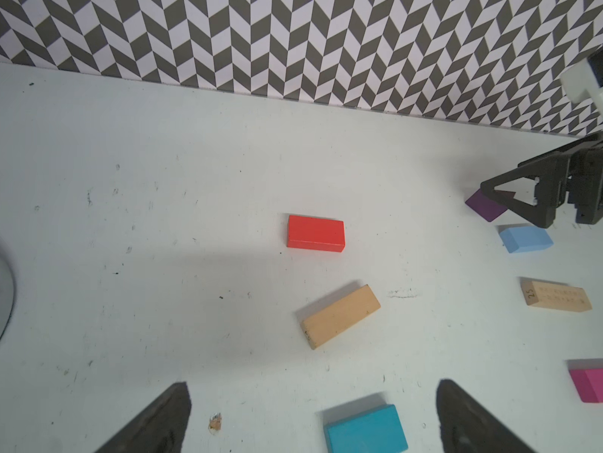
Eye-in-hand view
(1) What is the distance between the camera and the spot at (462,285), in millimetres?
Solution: About 290 mm.
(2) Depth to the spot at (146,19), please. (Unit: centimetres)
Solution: About 31.4 cm.
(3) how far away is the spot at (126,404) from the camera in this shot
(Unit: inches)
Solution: About 6.7 in.
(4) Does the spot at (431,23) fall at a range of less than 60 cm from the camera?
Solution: Yep.
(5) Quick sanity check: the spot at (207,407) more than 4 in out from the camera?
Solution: Yep.
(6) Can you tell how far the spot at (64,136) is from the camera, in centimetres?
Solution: About 27.6 cm.
